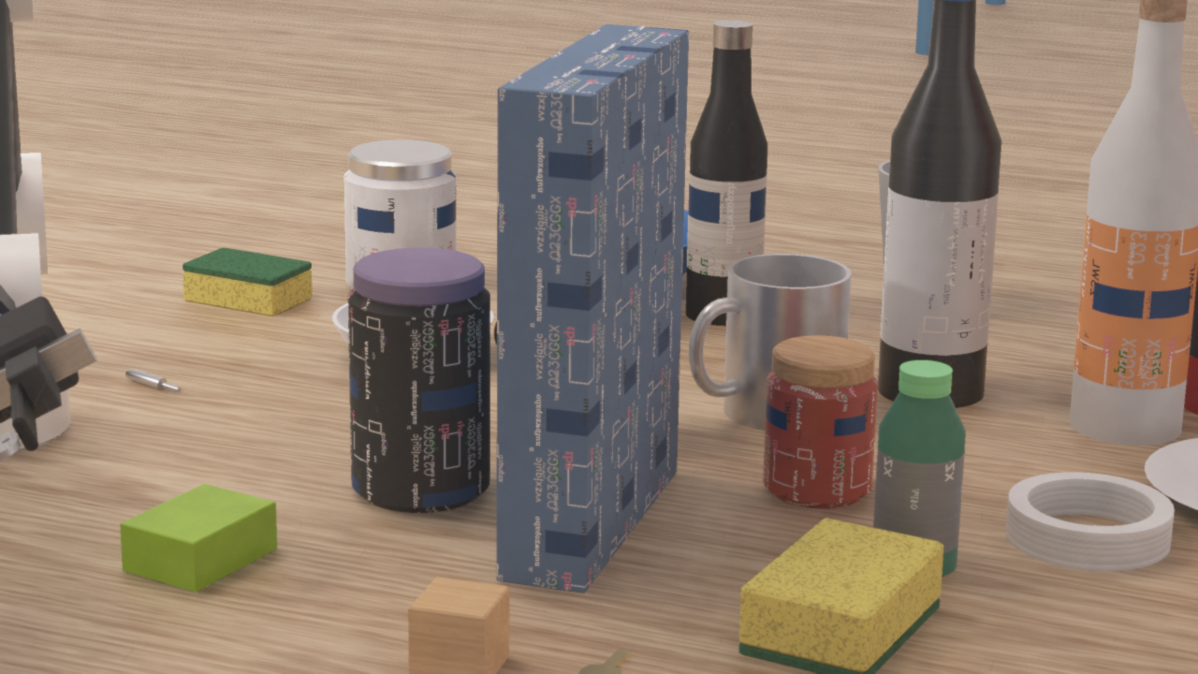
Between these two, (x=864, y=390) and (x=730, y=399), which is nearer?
(x=864, y=390)

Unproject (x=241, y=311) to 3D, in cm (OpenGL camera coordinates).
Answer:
(-28.0, 2.0, -184.8)

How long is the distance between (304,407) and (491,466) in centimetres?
17.2

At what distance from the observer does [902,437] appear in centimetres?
135.6

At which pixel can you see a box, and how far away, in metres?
(588,299), 1.296 metres

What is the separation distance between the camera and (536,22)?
9.927ft

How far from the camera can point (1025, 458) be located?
5.146 feet

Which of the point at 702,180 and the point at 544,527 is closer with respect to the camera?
the point at 544,527

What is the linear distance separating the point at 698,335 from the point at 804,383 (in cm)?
15.1

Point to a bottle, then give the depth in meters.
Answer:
(922, 461), 1.355 meters

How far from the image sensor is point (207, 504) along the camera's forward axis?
1.389 metres

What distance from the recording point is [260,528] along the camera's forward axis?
1386 millimetres

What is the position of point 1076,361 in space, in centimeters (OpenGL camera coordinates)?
(32.7, -1.7, -161.3)

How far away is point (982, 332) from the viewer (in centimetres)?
165.6

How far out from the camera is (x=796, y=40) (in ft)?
9.643

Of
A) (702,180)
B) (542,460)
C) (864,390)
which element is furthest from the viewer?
(702,180)

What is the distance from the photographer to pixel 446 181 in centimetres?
186.6

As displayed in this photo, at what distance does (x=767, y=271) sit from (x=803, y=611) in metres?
0.447

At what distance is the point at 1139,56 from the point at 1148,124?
45 mm
